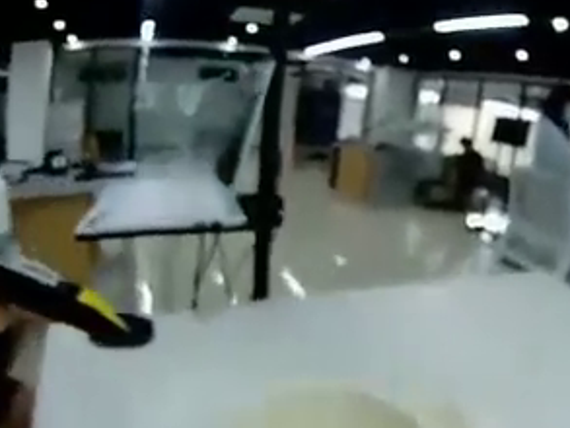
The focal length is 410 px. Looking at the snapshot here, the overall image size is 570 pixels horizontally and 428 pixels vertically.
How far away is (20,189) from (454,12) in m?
4.729

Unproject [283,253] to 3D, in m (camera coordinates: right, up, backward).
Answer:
(-0.015, -0.321, -3.328)

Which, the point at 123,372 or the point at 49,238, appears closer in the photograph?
the point at 123,372

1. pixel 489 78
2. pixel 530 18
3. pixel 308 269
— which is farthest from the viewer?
pixel 489 78

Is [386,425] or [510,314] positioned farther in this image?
[510,314]

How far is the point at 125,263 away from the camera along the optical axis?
81.65 inches

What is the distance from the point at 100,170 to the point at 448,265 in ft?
9.249

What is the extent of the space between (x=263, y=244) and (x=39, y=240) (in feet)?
4.592

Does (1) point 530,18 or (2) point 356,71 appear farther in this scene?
(2) point 356,71

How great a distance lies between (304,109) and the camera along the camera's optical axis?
6116mm

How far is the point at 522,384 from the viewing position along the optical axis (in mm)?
490

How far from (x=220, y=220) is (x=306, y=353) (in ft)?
0.764

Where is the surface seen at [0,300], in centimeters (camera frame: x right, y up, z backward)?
(-24.3, -6.1, -28.6)

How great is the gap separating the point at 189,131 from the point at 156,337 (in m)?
5.853

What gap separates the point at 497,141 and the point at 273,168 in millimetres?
4333

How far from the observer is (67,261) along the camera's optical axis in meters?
1.752

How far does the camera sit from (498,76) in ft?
17.389

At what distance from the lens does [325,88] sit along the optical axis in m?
5.991

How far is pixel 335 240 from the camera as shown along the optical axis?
3781 mm

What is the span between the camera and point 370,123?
5.914 m

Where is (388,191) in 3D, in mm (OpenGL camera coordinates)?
(1332, 313, -5281)

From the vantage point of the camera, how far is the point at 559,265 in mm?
1686

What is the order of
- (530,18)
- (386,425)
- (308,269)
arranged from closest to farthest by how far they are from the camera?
(386,425), (308,269), (530,18)
